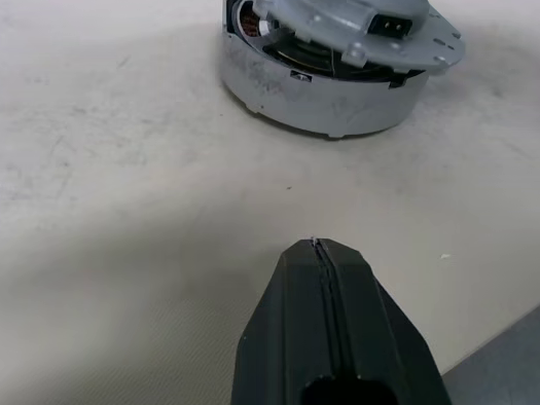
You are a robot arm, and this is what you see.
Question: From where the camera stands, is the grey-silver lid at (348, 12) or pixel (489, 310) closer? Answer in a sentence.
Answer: Comparing how far the grey-silver lid at (348, 12) and pixel (489, 310) are from the camera, the nearer is pixel (489, 310).

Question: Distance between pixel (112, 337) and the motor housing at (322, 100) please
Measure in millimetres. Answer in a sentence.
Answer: The segment joining pixel (112, 337) and the motor housing at (322, 100) has a length of 104 mm.

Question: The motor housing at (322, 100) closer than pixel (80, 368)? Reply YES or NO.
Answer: NO

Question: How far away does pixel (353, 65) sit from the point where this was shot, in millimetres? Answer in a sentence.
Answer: Pixel (353, 65) appears at a camera distance of 143 mm.

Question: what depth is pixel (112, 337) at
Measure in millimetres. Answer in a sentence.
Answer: From the viewpoint of this photo, pixel (112, 337) is 97 mm away.

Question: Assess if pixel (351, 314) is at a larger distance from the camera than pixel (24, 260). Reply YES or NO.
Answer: NO

